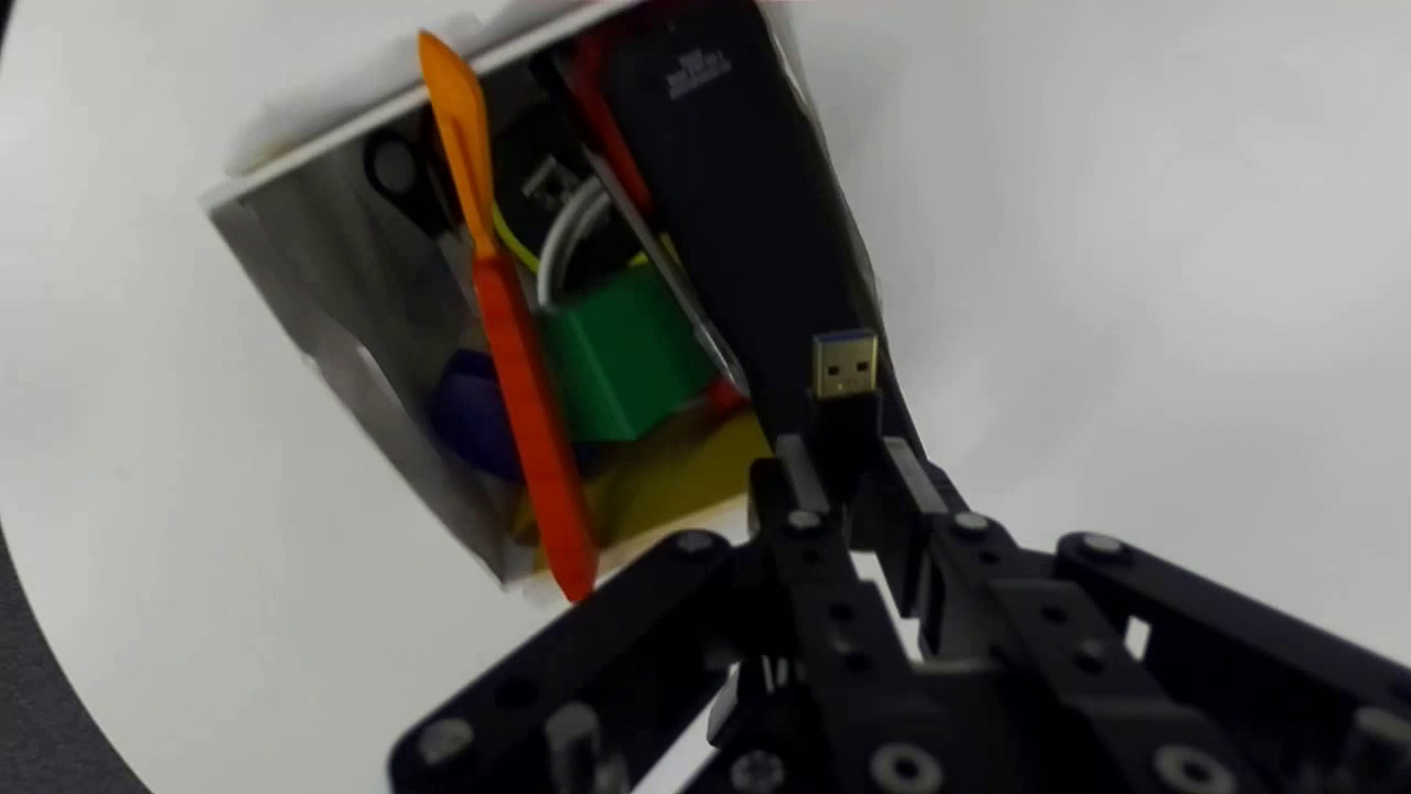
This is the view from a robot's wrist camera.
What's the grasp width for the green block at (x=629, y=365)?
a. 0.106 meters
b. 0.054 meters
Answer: b.
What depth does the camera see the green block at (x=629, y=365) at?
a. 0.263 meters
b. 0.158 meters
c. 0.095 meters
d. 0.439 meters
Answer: a.
